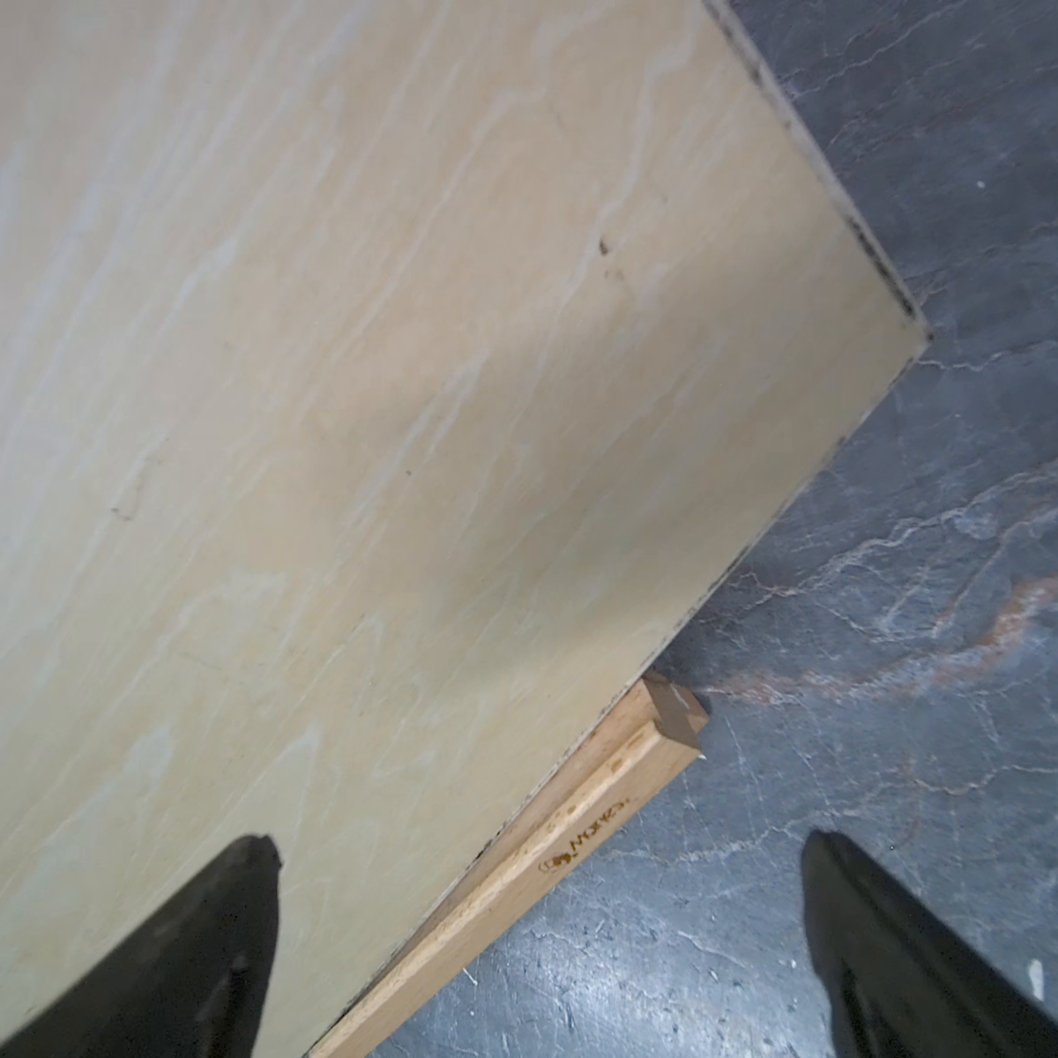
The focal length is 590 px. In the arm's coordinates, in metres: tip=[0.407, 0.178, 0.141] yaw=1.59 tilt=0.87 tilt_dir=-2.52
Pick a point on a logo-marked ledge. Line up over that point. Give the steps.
Logo-marked ledge: pixel (637, 761)
Going straight down, the gripper lands at: (762, 762)
Error right in the image ≈ -0.018 m
Error up in the image ≈ 0.005 m
Image right, in the arm's axes = (cos(yaw), sin(yaw)) = (cos(1.59), sin(1.59)) = (-0.019, 1.000)
Image up, in the arm's axes = (-sin(yaw), cos(yaw)) = (-1.000, -0.019)
Move = error right × image right + error up × image up = -0.018 × (-0.019, 1.000) + 0.005 × (-1.000, -0.019) = (-0.005, -0.018) m
Goal = tip + move = (0.407, 0.178) + (-0.005, -0.018) = (0.402, 0.160) m
Distance to move = √((-0.005)² + (-0.018)²) = 0.019 m
Lined up before moving (within 0.02 m)? 0.019 < 0.02, so yes
